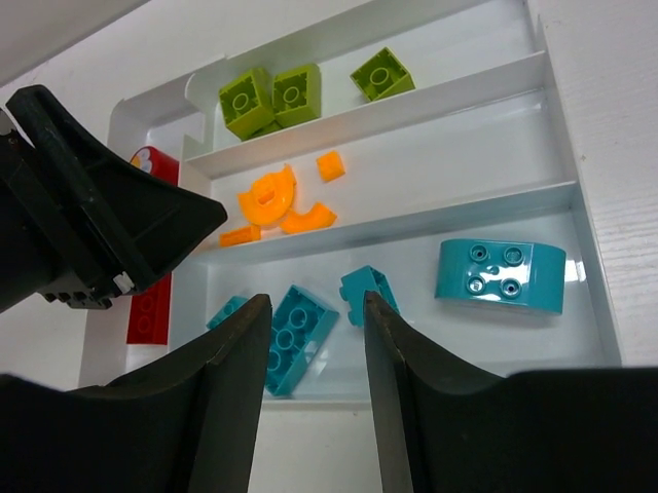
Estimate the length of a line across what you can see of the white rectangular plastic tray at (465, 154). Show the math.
Physical span ≈ 26.5 cm
Edges: (303, 29), (354, 400)
Span in the image = √((354 − 303)² + (400 − 29)²) = 374 px
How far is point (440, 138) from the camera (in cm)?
26.9
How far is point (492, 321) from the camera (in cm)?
22.8
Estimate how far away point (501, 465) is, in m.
0.036
